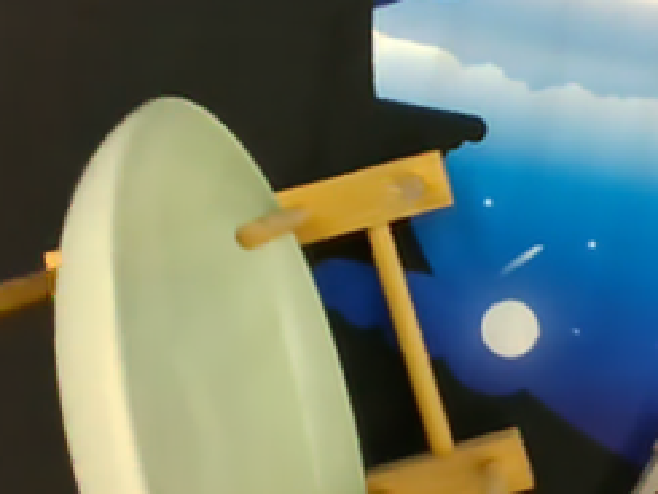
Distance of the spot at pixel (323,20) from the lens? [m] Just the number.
0.470
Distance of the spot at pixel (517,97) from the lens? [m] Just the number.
0.460
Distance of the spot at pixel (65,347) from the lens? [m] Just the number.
0.305
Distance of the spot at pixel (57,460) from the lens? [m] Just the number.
0.498
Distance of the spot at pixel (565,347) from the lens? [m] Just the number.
0.463
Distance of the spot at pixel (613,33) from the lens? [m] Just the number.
0.452
